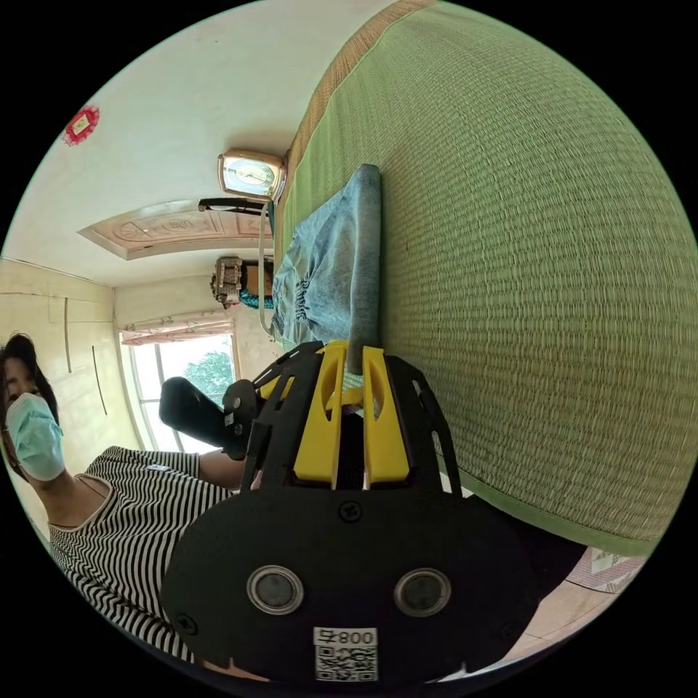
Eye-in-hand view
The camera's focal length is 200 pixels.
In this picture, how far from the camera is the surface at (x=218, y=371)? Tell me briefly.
Its depth is about 3.55 m.
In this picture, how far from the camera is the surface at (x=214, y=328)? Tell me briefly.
Its depth is about 3.21 m.
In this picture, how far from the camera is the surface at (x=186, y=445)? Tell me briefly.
Its depth is about 3.41 m.
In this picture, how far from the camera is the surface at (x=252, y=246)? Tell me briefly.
Its depth is about 2.32 m.
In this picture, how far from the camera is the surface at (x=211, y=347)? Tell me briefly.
Its depth is about 3.39 m.
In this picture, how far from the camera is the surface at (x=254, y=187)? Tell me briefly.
Its depth is about 1.00 m.
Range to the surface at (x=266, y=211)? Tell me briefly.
About 1.25 m from the camera.
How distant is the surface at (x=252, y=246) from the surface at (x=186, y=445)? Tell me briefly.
Estimated: 4.36 m.
